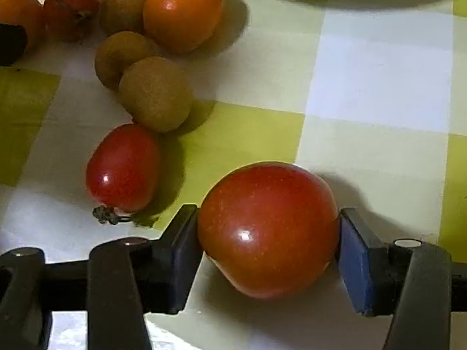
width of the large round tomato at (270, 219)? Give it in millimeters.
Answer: 36 millimeters
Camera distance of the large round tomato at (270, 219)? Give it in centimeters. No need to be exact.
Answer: 12 centimeters
